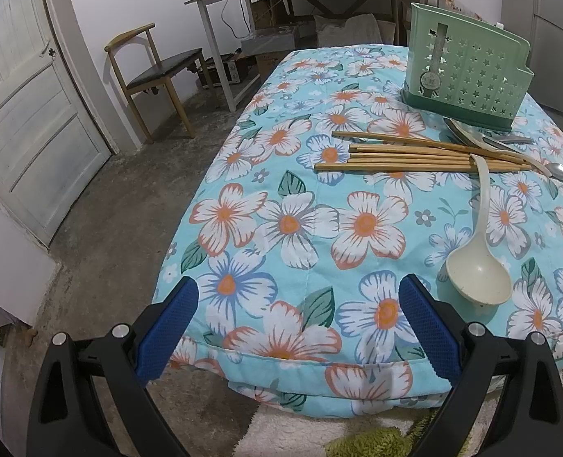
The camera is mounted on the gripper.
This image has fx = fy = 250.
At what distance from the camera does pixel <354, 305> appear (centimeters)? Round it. 16 centimeters
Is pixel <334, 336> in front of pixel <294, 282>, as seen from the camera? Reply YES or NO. YES
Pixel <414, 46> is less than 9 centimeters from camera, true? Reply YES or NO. NO
